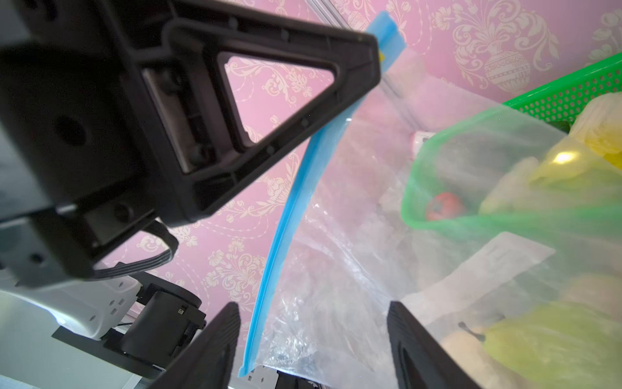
Which horizontal and vertical shift centers the end effector on the blue zip strip (cm)? Return JSON. Count right and up as positive.
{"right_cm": 2.5, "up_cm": 10.2}
From where this photo was taken, how far away is the blue zip strip (cm)? Return JSON.
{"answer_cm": 8.0}
